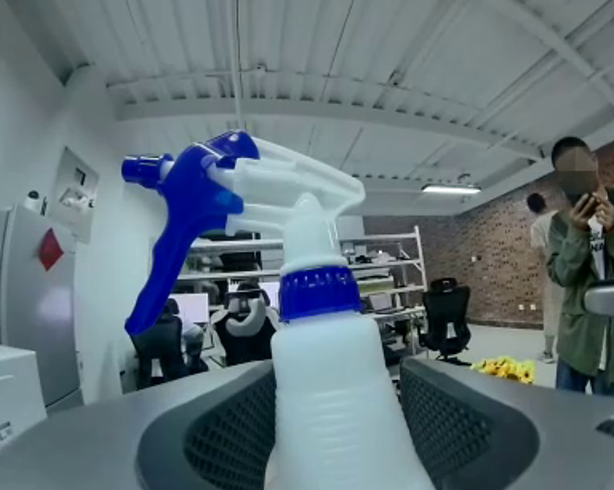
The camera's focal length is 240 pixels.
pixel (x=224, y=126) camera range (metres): 2.37
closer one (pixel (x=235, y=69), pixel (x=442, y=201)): pixel (x=235, y=69)
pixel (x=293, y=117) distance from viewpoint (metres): 2.07
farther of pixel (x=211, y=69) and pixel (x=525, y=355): pixel (x=525, y=355)
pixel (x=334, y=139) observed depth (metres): 2.75
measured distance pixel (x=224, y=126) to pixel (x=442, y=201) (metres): 4.04
